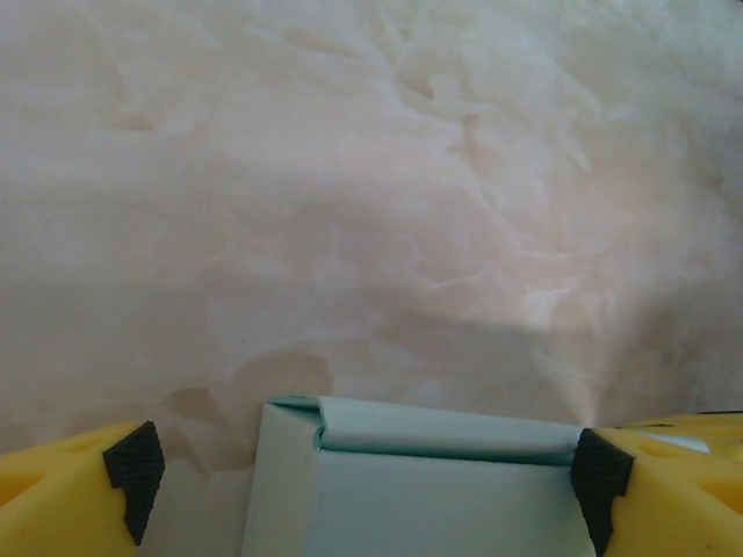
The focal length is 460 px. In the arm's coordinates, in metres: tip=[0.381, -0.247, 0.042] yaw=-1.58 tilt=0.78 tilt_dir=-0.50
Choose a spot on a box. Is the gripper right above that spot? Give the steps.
Box: at (418, 489)
Where the gripper would land: (367, 448)
Error right in the picture ≈ 0.004 m
Error up in the picture ≈ -0.005 m
Picture right, in the arm's axes = (cos(yaw), sin(yaw)) = (cos(-1.58), sin(-1.58)) = (-0.009, -1.000)
Picture up, in the arm's axes = (-sin(yaw), cos(yaw)) = (1.000, -0.009)
Move = error right × picture right + error up × picture up = 0.004 × (-0.009, -1.000) + (-0.005) × (1.000, -0.009) = (-0.005, -0.004) m
Goal = tip + move = (0.381, -0.247) + (-0.005, -0.004) = (0.376, -0.251) m
Distance to move = √((-0.005)² + (-0.004)²) = 0.006 m
Lined up (within 0.02 m)? 0.006 < 0.02, so yes
